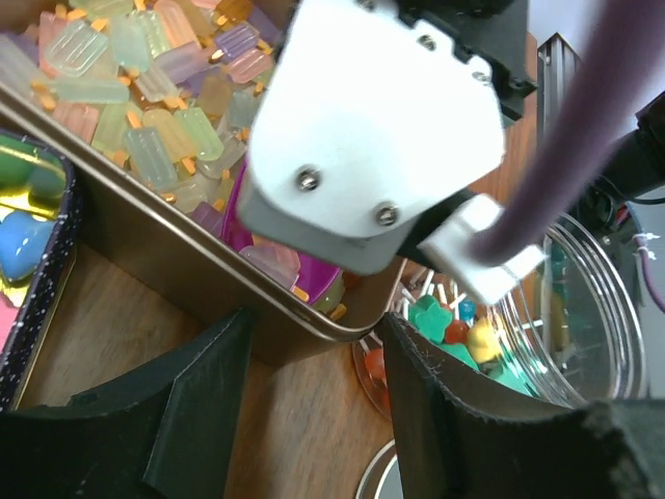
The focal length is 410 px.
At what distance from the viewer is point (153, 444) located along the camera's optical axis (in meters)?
0.068

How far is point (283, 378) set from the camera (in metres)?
0.182

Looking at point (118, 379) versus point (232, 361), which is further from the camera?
point (232, 361)

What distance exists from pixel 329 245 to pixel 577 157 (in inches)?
2.29

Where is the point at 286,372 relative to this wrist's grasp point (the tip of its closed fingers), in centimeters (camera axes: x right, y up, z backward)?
(-1.6, -3.0, -3.6)

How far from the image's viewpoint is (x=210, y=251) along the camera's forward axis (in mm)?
123

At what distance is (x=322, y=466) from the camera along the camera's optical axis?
17.7 centimetres

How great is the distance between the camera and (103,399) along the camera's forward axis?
0.070m

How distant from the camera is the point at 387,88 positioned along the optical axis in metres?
0.086

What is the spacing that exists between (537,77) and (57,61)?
1.771 feet

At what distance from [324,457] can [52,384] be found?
11.1 cm

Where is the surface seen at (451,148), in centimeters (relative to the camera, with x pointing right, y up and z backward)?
(2.4, 2.2, -8.7)

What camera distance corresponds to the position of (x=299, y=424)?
17.9 centimetres

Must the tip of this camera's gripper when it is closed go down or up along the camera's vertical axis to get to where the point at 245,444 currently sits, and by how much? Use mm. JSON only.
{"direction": "down", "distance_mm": 53}

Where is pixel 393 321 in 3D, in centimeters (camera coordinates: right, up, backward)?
(1.7, -2.2, -12.9)

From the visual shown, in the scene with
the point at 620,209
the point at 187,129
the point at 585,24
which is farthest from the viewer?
the point at 585,24

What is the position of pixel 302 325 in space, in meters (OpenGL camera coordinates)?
(-0.012, -0.024, -0.131)

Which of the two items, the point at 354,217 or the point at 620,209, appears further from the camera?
the point at 620,209

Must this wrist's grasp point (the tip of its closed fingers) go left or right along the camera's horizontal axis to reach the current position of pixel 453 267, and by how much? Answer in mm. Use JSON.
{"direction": "right", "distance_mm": 32}

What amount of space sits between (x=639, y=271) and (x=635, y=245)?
35mm

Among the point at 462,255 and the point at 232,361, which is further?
the point at 232,361

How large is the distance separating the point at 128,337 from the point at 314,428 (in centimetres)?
8.8

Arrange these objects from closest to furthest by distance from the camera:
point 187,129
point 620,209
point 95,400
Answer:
1. point 95,400
2. point 187,129
3. point 620,209

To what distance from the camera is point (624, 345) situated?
17.3 centimetres

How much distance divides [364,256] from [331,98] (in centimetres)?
3.7

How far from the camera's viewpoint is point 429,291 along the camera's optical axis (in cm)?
20.5

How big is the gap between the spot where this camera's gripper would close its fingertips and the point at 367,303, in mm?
23
